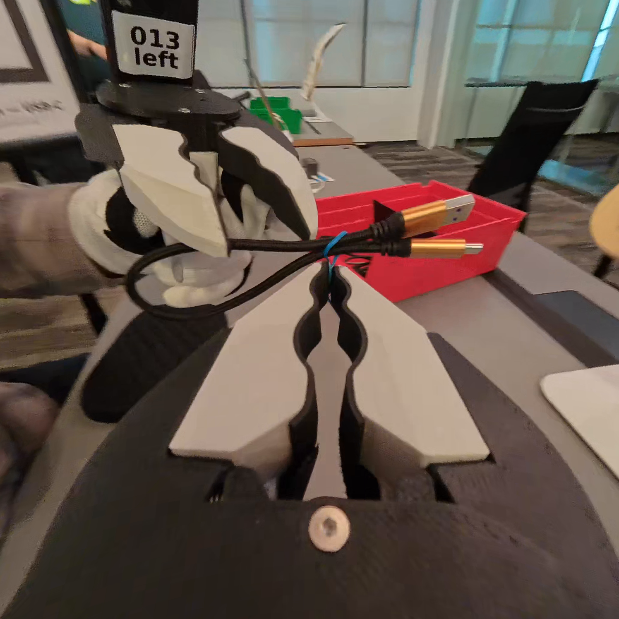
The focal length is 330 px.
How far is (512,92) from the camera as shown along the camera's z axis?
14.402 ft

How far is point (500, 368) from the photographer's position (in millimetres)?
378

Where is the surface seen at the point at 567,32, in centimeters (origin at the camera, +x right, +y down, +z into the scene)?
(358.3, -383.2, 426.4)

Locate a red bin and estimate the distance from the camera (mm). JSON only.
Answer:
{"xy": [425, 272], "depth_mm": 469}

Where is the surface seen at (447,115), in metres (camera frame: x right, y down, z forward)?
(2.029, -2.814, 4.623)

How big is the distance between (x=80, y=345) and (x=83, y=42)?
177.1 centimetres

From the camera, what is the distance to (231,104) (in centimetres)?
19.5

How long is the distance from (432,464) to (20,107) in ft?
2.295

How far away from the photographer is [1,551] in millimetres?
260

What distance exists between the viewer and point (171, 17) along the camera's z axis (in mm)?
173

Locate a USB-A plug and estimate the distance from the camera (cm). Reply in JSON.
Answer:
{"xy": [438, 210], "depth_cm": 12.1}

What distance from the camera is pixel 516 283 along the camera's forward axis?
519 mm

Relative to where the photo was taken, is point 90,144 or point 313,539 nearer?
point 313,539

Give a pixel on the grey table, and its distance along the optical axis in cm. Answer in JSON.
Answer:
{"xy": [469, 332], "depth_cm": 42.7}

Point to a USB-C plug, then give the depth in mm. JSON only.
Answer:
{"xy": [447, 248], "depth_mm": 128}

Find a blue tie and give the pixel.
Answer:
(333,242)

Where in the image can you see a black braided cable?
(133, 283)

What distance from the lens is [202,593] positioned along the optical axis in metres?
0.045

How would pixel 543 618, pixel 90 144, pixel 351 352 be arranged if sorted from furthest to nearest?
pixel 90 144
pixel 351 352
pixel 543 618

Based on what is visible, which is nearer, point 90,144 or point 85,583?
point 85,583

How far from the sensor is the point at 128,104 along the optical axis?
0.164 meters

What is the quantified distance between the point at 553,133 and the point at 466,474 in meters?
1.482

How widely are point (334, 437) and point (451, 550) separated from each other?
0.933 feet
